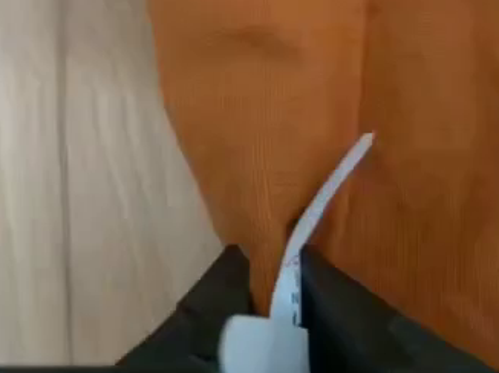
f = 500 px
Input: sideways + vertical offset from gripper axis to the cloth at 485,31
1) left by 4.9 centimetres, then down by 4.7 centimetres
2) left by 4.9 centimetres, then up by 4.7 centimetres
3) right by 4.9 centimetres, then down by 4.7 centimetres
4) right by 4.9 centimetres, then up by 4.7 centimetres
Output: 4
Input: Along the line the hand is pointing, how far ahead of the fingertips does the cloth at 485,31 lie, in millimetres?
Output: 23 millimetres
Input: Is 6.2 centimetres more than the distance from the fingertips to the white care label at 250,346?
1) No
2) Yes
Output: 2
